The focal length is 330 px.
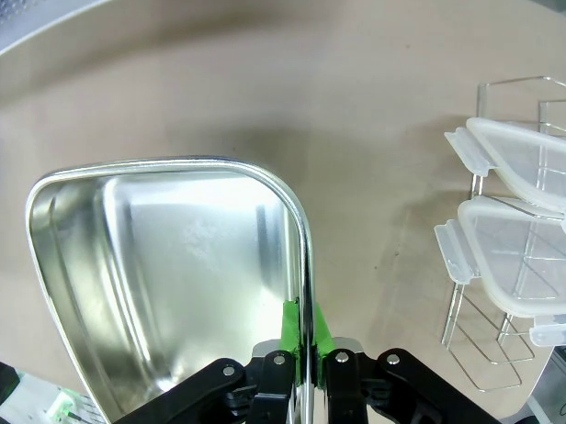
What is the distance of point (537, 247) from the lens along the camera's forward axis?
1.027 ft

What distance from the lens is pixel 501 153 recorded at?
7.81 inches

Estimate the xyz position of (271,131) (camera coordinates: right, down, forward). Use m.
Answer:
(-0.011, -0.076, 0.307)

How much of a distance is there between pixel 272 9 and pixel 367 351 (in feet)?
1.254

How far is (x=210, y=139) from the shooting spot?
1.025 ft

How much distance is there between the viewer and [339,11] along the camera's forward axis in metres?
0.275

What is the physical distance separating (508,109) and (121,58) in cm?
40.9

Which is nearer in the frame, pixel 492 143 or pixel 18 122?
pixel 492 143

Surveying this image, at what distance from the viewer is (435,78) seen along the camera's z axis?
283mm

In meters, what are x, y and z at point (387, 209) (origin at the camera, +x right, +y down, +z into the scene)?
(0.102, -0.003, 0.317)

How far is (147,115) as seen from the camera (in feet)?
1.018

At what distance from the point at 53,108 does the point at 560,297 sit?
0.524 metres

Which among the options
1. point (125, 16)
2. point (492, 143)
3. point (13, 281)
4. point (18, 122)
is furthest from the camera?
point (13, 281)

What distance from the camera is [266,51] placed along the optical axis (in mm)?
289

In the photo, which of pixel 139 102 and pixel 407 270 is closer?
pixel 139 102

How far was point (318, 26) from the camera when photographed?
28.0 centimetres

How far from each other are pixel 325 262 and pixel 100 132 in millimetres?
278

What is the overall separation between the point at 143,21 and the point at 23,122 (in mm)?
204

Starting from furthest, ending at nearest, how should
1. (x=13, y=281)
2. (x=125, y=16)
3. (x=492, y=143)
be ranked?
(x=13, y=281) → (x=125, y=16) → (x=492, y=143)

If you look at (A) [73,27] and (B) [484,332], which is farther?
(B) [484,332]

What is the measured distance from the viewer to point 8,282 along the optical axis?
14.97 inches

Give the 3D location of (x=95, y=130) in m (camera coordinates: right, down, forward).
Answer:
(-0.205, -0.090, 0.317)

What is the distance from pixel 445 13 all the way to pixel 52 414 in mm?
1003
